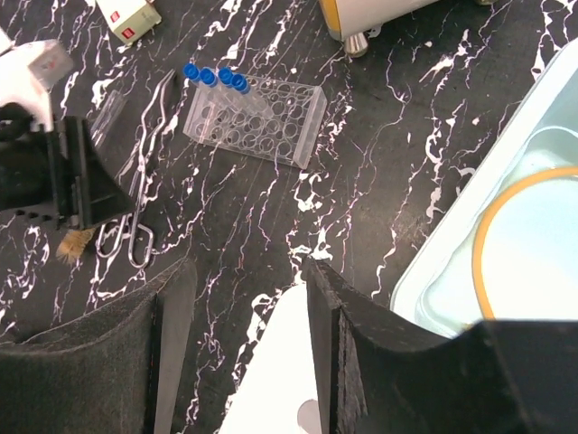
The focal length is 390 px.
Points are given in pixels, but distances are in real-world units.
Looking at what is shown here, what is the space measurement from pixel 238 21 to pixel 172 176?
195 mm

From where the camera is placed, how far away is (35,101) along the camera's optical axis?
0.304 m

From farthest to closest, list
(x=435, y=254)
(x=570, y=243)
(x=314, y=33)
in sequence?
(x=314, y=33), (x=570, y=243), (x=435, y=254)

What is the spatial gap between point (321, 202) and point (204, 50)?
9.16 inches

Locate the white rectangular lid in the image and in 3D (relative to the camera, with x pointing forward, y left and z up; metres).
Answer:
[269,390], at (0.368, 0.019, -0.164)

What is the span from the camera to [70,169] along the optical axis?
1.077 feet

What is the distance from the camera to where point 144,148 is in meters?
0.461

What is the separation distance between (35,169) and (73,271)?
0.654 ft

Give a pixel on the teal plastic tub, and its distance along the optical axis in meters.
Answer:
(463,208), 0.222 meters

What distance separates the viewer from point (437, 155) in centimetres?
37.1

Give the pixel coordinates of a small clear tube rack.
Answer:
[256,112]

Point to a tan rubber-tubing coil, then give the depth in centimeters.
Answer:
(478, 246), 34.5 centimeters

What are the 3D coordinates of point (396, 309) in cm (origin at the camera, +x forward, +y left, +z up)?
(22.3, -6.0, -5.2)

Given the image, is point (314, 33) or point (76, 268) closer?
point (314, 33)

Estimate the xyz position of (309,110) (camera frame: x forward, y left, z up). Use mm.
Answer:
(374, -19, 101)

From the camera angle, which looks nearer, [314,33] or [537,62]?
[537,62]

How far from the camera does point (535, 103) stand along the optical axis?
22.0cm

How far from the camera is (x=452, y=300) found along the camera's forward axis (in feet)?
1.135

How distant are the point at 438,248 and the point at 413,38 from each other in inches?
10.26

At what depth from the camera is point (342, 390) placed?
81 mm

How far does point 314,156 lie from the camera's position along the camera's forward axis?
0.403 m
